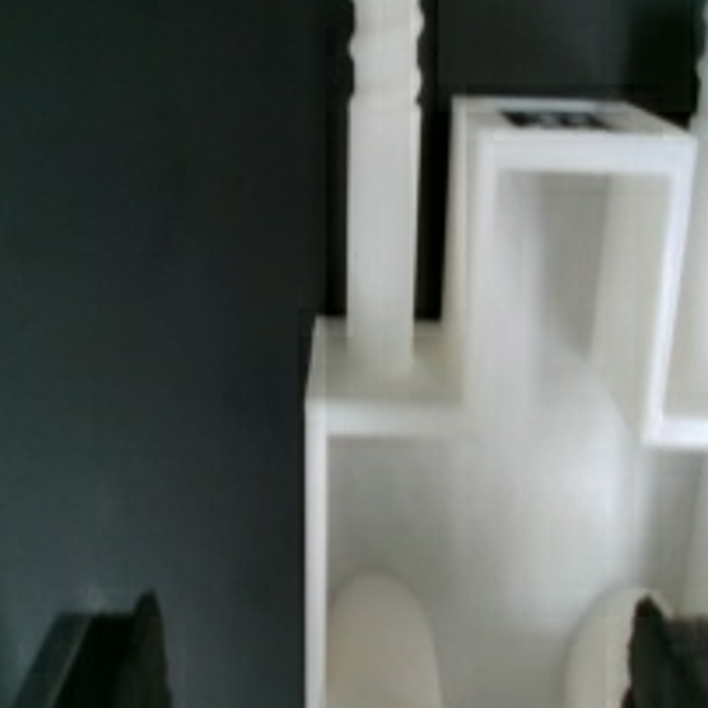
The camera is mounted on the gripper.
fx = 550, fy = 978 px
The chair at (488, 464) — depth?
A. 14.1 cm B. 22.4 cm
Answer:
A
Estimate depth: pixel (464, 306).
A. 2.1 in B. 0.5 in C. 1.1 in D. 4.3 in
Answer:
D
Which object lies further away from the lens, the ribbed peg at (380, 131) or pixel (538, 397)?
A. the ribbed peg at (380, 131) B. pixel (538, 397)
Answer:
B
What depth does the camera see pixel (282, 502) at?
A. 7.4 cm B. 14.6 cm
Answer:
B
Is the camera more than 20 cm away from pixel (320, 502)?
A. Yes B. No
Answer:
B
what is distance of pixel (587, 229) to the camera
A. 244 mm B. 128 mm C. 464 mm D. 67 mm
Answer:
B
